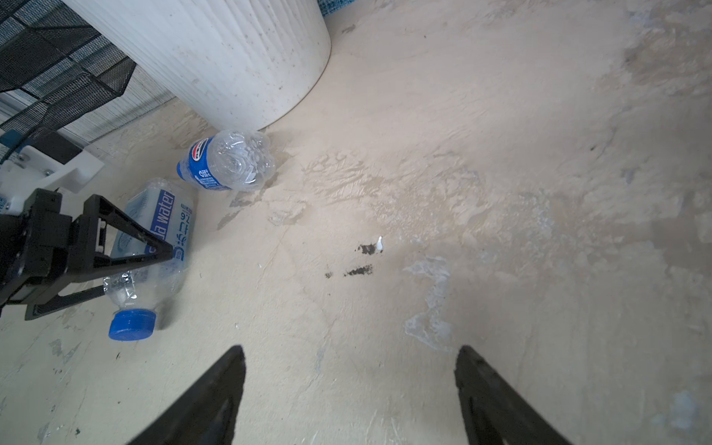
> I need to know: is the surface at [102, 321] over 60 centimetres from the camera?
no
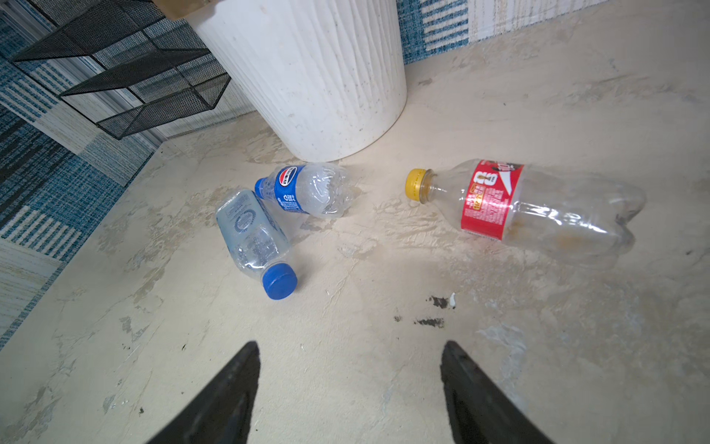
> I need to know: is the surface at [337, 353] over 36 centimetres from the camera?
no
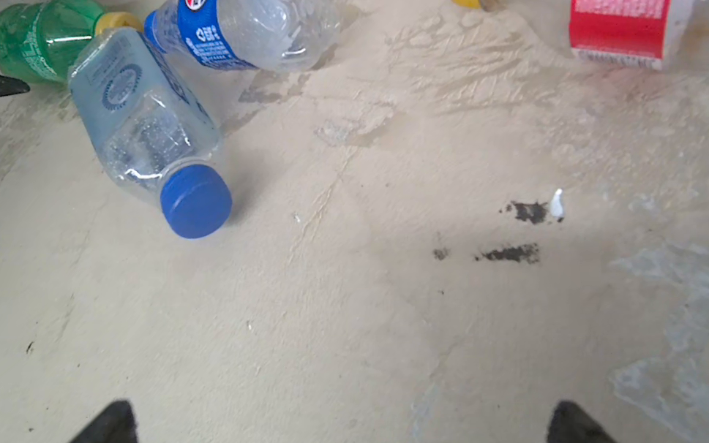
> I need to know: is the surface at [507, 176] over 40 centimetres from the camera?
no
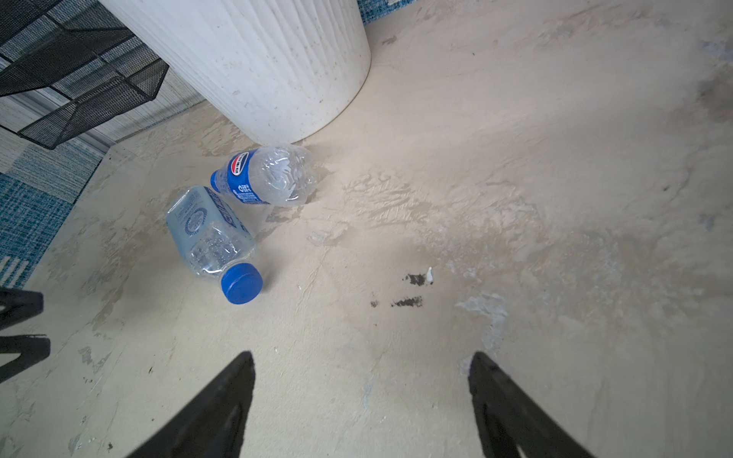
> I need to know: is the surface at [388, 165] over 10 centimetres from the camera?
yes
